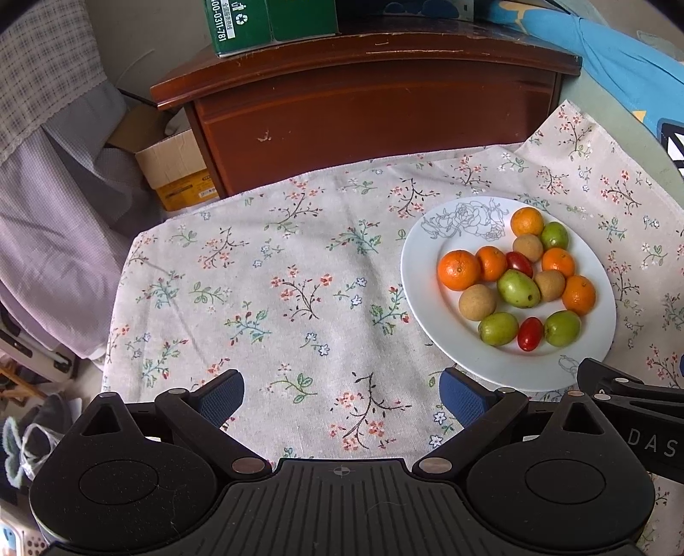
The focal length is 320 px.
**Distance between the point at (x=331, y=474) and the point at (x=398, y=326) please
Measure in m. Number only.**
0.193

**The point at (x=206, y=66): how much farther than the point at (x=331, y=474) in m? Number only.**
0.160

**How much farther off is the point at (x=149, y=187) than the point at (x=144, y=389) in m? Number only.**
0.226

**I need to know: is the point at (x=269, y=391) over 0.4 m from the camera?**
No

